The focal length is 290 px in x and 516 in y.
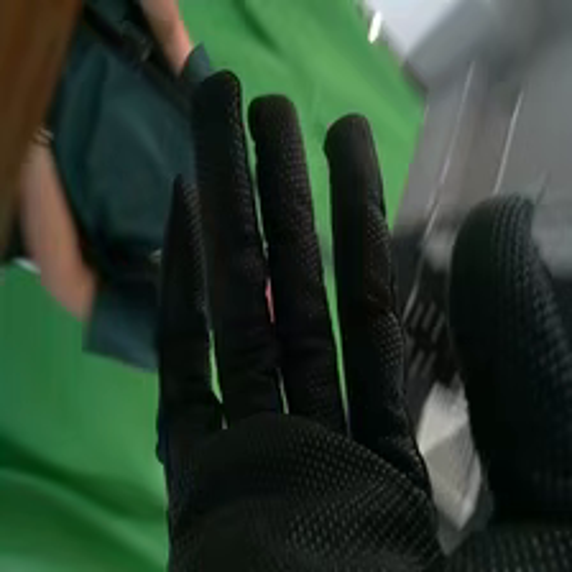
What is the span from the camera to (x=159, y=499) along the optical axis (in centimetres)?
120.8

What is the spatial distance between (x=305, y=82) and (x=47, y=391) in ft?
4.231

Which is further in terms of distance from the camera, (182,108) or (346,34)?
(346,34)

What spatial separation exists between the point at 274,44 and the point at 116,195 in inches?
34.99

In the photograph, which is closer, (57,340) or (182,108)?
(182,108)

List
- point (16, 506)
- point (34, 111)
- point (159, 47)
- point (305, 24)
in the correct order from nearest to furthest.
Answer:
1. point (34, 111)
2. point (159, 47)
3. point (16, 506)
4. point (305, 24)

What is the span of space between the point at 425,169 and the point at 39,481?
3043mm

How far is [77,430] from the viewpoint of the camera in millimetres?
1119

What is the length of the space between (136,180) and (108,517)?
0.870 meters

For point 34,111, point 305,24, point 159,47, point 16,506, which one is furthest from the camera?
point 305,24

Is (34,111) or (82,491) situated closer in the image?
(34,111)

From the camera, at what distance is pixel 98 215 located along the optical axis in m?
0.661

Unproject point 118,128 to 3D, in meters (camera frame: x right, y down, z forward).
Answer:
(-0.396, -0.203, 0.666)

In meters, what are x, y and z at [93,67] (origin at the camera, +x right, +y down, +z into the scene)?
(-0.431, -0.268, 0.629)

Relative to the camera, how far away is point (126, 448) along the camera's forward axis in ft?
3.844

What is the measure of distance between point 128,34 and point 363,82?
129.9 cm

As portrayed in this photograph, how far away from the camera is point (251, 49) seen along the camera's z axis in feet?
4.197

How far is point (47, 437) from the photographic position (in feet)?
3.561

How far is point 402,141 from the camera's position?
1535mm

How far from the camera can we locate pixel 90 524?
1111 millimetres

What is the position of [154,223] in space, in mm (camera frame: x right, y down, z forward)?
(-333, -84, 712)

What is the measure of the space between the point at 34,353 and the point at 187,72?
90.7cm

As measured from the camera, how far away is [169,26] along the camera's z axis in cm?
69.1
